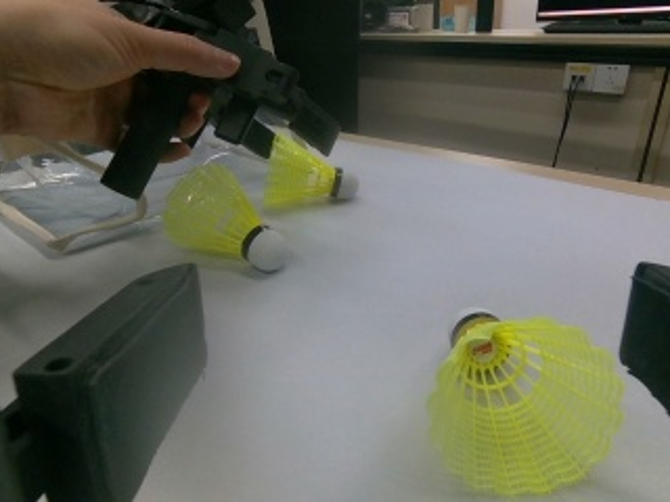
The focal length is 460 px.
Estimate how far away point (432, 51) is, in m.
1.579
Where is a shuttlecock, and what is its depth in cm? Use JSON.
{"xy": [214, 224], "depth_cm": 29.2}
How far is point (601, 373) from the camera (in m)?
0.159
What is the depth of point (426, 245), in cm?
32.2
